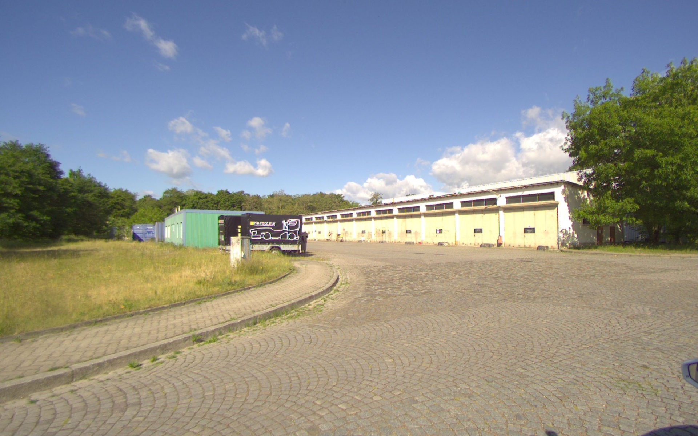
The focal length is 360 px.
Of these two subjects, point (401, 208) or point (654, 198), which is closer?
point (654, 198)

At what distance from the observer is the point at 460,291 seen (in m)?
8.96

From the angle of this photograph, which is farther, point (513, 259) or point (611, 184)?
point (611, 184)

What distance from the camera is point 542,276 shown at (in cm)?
1140

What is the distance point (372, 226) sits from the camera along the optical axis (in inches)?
2231

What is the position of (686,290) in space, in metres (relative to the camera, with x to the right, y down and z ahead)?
(8.19, 1.64, 8.76)

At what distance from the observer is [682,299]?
7.79m

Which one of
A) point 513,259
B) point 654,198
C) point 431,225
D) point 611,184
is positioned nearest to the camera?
point 513,259

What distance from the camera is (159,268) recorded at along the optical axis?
35.5ft

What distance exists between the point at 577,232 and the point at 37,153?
6483 cm

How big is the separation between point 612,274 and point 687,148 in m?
16.4

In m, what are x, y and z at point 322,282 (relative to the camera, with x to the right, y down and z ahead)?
(-0.83, 1.67, 10.07)

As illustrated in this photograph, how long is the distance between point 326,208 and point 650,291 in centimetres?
6333

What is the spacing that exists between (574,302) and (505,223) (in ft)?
98.2

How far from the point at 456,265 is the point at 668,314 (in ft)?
29.0

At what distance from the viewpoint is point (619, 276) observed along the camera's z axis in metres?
11.5

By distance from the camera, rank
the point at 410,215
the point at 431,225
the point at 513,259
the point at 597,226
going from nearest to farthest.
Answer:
1. the point at 513,259
2. the point at 597,226
3. the point at 431,225
4. the point at 410,215

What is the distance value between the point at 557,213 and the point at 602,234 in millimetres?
6878

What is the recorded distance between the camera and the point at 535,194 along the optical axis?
32.6m

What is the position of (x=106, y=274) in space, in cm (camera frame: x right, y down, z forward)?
(-626, 133, 914)

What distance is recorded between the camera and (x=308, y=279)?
10.3 m

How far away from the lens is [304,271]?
12035 mm

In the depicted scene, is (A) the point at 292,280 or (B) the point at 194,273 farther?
(A) the point at 292,280
